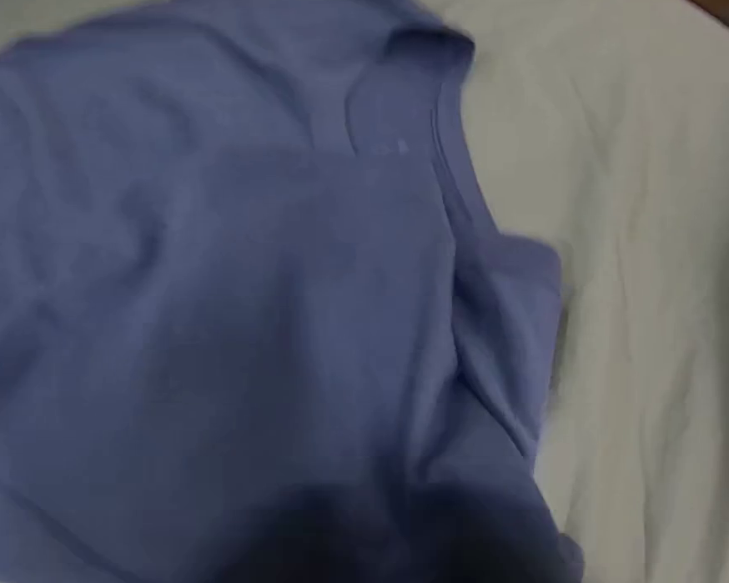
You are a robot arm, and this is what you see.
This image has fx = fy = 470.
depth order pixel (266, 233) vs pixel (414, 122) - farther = pixel (414, 122)
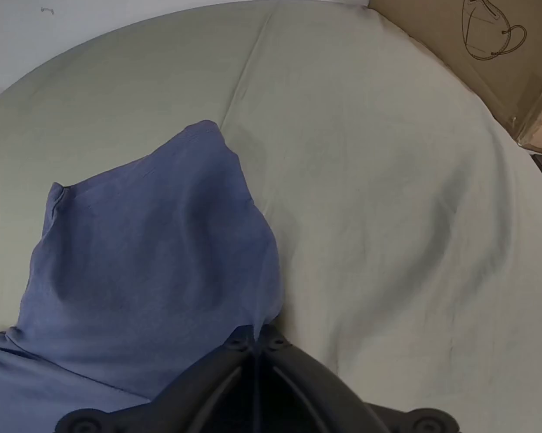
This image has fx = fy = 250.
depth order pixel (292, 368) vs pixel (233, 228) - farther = pixel (233, 228)
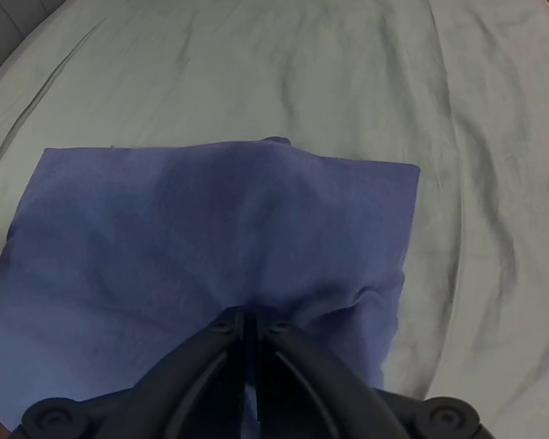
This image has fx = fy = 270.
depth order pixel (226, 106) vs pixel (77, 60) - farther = pixel (77, 60)
